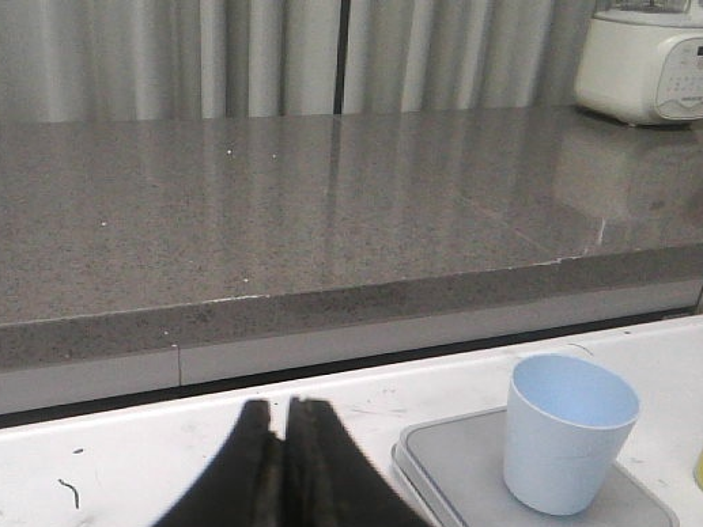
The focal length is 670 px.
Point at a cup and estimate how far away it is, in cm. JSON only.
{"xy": [569, 432], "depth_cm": 38.9}
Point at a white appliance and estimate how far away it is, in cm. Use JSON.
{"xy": [657, 57], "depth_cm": 109.2}
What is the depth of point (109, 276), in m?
0.59
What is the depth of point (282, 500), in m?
0.10
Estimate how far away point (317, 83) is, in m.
1.18
